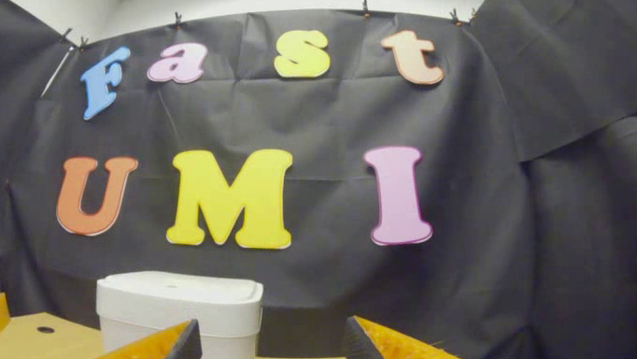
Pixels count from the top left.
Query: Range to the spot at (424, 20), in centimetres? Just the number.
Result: 98.5
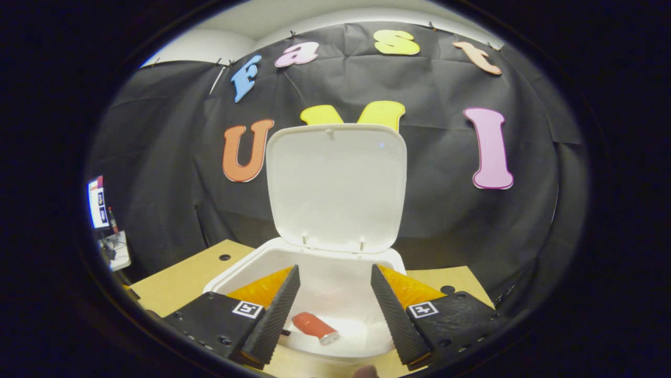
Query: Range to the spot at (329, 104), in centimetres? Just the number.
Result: 49.5
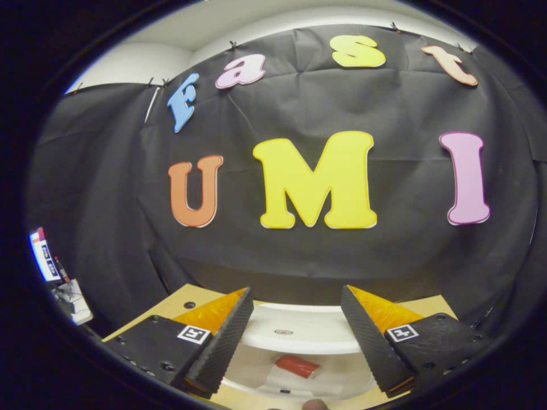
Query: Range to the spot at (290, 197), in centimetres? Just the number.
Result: 52.9
